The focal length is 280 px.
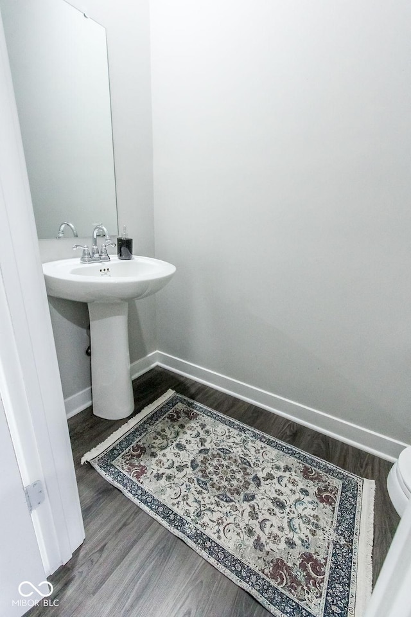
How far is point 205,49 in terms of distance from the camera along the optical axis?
1393 millimetres

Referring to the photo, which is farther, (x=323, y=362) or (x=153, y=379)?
(x=153, y=379)

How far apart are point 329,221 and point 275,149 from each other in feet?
1.38

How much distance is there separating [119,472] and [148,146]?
1717mm

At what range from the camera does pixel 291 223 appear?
137 centimetres

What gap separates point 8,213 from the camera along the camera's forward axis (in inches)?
24.0

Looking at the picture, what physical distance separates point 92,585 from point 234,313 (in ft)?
4.09

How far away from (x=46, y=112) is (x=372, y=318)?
5.53ft

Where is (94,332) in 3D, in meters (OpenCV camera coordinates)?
(-0.55, 0.12, 1.41)

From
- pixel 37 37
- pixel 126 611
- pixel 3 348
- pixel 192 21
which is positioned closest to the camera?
pixel 3 348

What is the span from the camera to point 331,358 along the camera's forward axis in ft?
4.65

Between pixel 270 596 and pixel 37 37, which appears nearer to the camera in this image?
pixel 270 596

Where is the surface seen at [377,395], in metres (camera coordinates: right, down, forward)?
(0.81, 0.41, 1.34)

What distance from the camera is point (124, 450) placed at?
1337 mm

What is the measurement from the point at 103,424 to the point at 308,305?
1.23 m

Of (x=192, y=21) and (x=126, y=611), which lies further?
(x=192, y=21)

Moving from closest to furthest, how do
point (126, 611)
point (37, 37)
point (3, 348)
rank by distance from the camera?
point (3, 348) → point (126, 611) → point (37, 37)

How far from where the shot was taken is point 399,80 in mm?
1044

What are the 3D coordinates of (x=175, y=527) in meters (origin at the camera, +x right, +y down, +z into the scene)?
(-0.11, 0.79, 1.03)

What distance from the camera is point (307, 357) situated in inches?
58.3

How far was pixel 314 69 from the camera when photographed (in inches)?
46.2

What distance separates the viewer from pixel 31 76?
45.4 inches

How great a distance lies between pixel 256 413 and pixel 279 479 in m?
0.44
